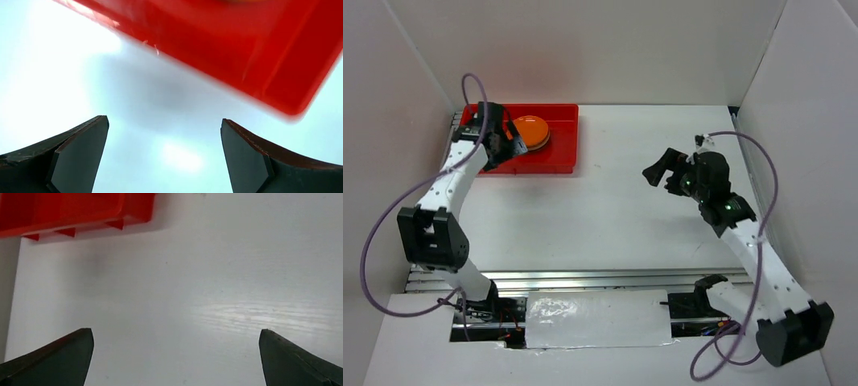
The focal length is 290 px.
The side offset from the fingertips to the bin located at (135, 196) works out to 2.9 in left.
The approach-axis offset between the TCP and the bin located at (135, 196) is 12.6 in.
